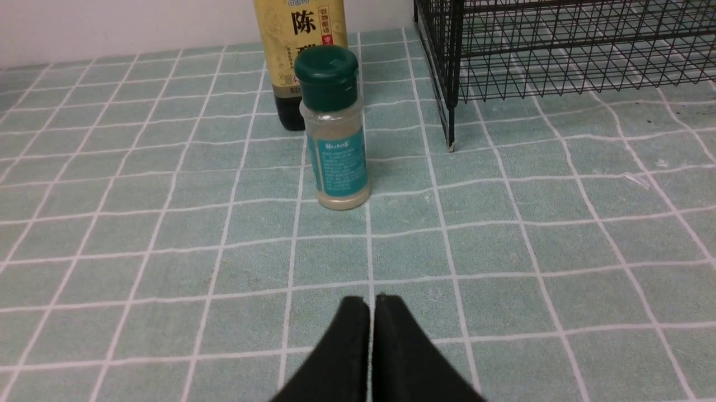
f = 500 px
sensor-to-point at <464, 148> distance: 38.5 centimeters
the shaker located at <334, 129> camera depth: 29.8 centimeters
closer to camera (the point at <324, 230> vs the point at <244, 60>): the point at <324, 230>
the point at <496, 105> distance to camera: 42.5 centimeters
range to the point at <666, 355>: 24.9 centimeters
